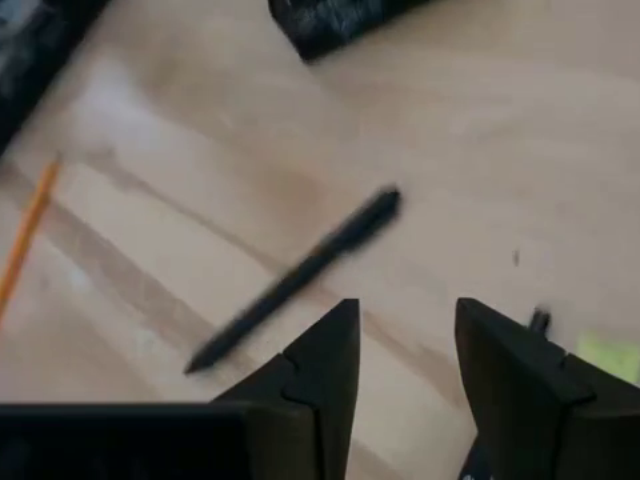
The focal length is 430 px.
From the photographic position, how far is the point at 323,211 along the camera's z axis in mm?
227

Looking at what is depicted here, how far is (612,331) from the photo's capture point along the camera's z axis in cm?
14.4

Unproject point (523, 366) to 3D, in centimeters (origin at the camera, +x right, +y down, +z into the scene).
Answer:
(3.3, 2.0, 6.7)

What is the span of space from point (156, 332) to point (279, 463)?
231mm

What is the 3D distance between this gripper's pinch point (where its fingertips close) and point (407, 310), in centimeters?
8.1

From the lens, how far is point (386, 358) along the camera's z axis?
18.3 cm

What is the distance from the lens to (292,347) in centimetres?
7.7

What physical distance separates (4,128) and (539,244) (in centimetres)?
46.9

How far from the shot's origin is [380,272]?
19.8cm

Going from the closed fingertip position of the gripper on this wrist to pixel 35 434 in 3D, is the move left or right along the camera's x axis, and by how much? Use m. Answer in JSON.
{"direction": "left", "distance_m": 0.045}

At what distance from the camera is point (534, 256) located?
0.167m

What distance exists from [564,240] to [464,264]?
1.60 inches

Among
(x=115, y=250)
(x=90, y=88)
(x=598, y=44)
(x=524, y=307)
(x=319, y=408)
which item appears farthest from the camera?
(x=90, y=88)

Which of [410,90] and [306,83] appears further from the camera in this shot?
[306,83]

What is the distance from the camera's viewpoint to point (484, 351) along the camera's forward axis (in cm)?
8.2

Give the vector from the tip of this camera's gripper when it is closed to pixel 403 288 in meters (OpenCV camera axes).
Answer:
(0.016, 0.003, 0.082)

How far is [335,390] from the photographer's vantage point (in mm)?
70

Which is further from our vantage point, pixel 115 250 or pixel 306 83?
pixel 115 250

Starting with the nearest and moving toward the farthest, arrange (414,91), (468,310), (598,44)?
(468,310)
(598,44)
(414,91)

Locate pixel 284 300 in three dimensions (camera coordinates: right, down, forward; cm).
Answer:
(-1.7, 3.0, 21.7)

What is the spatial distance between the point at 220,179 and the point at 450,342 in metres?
0.173

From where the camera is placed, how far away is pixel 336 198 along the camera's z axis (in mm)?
226

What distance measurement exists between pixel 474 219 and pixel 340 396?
0.133m

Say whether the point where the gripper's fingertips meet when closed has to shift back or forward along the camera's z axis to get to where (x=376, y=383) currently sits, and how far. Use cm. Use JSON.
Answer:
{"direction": "forward", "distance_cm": 7.3}

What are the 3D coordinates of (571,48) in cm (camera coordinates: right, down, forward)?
(11.8, -9.0, 19.0)

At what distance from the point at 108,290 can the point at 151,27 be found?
0.792 feet
